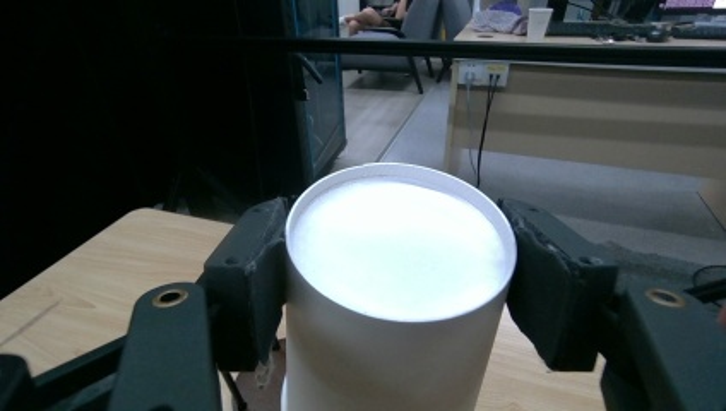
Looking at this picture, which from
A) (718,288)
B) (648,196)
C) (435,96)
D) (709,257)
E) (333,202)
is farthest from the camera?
(435,96)

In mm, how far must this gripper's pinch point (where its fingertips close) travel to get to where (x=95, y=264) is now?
564

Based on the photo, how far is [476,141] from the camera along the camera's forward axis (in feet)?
4.858

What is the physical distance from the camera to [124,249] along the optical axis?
1.788ft

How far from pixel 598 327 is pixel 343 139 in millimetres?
2140

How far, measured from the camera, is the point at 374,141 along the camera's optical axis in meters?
2.390

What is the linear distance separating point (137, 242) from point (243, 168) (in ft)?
3.239

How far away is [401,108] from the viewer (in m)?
2.875

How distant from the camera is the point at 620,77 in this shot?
1205 millimetres

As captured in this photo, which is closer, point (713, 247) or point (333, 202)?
point (333, 202)

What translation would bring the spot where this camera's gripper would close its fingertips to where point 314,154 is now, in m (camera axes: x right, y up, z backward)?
(-0.236, 0.245, -1.661)

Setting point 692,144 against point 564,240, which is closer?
point 564,240

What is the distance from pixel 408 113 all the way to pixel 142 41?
74.61 inches

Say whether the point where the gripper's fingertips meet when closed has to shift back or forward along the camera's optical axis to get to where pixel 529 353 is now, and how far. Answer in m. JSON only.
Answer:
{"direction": "forward", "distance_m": 0.265}

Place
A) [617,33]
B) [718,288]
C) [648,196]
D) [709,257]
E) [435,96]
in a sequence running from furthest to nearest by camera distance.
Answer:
[435,96], [648,196], [709,257], [617,33], [718,288]

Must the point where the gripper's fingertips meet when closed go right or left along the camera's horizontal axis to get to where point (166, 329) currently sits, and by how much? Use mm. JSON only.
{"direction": "left", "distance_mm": 40}

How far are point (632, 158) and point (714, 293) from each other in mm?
488

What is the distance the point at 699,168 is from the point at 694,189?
766 millimetres

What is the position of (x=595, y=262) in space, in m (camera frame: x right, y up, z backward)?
(0.043, -0.011, -0.068)

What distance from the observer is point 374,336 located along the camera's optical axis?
0.070m

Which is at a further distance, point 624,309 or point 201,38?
point 201,38

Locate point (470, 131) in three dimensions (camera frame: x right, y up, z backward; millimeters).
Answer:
(428, 294, -1474)

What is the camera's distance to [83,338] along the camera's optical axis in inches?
16.34

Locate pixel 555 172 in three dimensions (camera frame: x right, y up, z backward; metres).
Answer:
(1.058, 0.180, -2.027)

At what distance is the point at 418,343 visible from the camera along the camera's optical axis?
7.0cm

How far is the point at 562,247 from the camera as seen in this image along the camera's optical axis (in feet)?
0.240

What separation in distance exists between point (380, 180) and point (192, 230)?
1.781 ft
